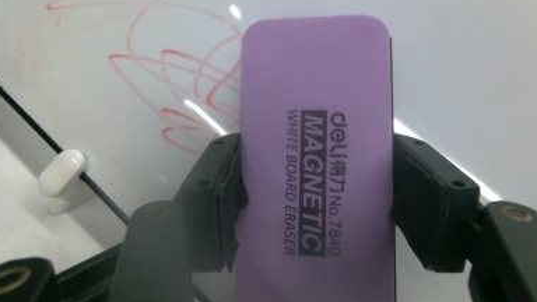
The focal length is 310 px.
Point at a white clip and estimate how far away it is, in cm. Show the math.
Location: (58, 181)
Edge pixels: (42, 192), (82, 172)
Apparent size = √((82 − 42)² + (192 − 172)²) = 45 px
Actual size ≈ 1.8 cm
Distance from the camera = focal length × actual size / apparent size = 310 × 1.8 / 45 = 12.4 cm
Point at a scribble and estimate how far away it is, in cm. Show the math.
Location: (195, 70)
Edge pixels: (126, 82), (203, 8)
Apparent size = √((203 − 126)² + (82 − 8)²) = 107 px
Actual size ≈ 4.8 cm
Distance from the camera = focal length × actual size / apparent size = 310 × 4.8 / 107 = 13.9 cm
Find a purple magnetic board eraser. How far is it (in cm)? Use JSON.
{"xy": [315, 255], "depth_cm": 8.2}
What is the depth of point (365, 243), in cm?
8.1
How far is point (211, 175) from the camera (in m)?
0.071
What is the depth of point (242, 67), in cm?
9.1
